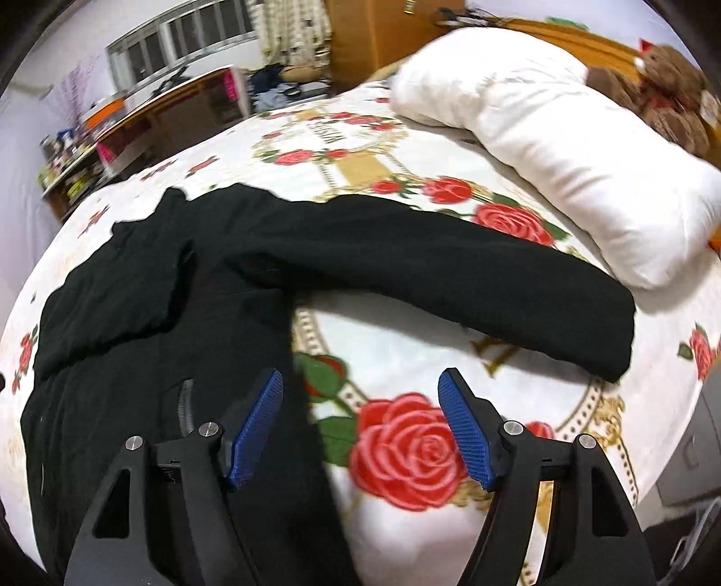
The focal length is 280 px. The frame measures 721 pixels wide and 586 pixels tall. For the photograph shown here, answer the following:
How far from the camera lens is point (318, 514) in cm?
13.4

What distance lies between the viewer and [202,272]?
27.7 centimetres

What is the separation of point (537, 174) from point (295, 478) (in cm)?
47.9

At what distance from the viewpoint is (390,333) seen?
25.0 centimetres

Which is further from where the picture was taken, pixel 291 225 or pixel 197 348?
pixel 291 225

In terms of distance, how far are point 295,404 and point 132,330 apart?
0.22m

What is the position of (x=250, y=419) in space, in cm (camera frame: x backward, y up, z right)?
(-7.9, -3.8, -3.5)

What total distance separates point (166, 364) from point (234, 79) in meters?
1.24

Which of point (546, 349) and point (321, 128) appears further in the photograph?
point (321, 128)

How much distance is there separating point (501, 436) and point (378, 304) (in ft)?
0.69

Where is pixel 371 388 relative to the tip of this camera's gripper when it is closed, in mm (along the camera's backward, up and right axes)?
(-88, -33, 9)

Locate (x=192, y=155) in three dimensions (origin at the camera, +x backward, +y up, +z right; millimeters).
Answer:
(-769, 534, -605)

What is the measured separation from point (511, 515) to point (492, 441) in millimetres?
28

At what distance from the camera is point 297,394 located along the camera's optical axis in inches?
7.63

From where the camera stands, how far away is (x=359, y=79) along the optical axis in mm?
1109

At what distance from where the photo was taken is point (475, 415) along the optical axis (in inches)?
3.09

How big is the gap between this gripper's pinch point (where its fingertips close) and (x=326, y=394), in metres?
0.10

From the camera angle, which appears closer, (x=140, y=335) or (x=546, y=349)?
(x=546, y=349)

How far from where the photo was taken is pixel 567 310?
0.618ft

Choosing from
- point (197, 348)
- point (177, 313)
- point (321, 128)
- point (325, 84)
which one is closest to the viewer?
point (197, 348)

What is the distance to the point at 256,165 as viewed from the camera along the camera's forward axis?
0.55m

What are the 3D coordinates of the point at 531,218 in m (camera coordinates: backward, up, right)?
(-0.341, 0.125, 0.257)

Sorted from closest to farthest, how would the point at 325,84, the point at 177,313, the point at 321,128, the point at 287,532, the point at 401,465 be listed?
the point at 287,532 → the point at 401,465 → the point at 177,313 → the point at 321,128 → the point at 325,84

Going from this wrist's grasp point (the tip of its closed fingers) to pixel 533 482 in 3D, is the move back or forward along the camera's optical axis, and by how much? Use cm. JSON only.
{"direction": "back", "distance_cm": 8.2}

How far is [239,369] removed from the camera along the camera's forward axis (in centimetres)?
19.6

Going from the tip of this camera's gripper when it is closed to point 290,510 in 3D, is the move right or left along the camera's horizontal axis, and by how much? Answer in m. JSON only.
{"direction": "left", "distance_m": 0.043}

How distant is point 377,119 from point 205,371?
789mm
